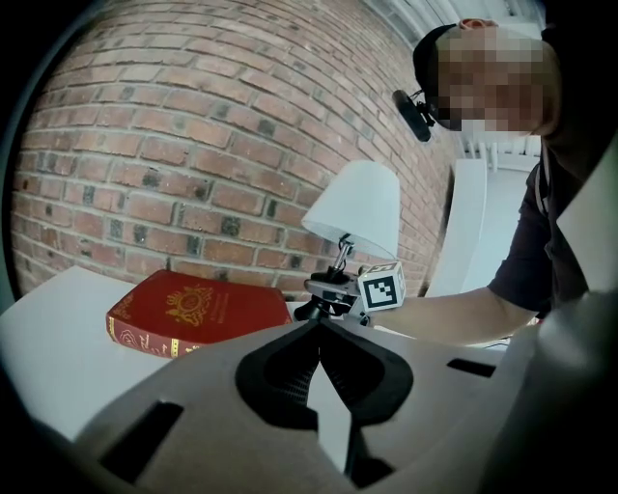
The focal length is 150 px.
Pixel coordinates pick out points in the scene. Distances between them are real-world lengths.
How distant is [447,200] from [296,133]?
1.383 metres

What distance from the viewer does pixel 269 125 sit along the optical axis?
26.5cm

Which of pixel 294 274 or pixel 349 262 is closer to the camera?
pixel 294 274

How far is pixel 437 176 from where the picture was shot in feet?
2.519

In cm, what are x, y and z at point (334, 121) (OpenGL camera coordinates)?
(5.7, 36.0, -33.4)

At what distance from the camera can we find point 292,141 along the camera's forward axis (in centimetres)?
29.9

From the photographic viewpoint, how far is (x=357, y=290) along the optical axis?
10.40 inches

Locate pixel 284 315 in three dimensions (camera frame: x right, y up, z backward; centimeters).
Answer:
(-5.5, -12.3, -25.0)

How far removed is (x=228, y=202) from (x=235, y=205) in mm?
16

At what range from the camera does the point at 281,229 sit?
345 millimetres

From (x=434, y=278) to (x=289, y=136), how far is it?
4.405ft

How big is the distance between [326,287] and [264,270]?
0.163 meters

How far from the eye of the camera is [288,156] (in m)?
0.306

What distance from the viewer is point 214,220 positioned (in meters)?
0.265

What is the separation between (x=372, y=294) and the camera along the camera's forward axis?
234 mm

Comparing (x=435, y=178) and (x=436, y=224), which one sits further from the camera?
(x=436, y=224)

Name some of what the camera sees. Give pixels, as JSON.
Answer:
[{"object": "table lamp", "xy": [359, 207]}, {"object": "reddish-brown brick wall", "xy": [175, 146]}]

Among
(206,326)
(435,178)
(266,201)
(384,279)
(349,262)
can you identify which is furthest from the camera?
(435,178)
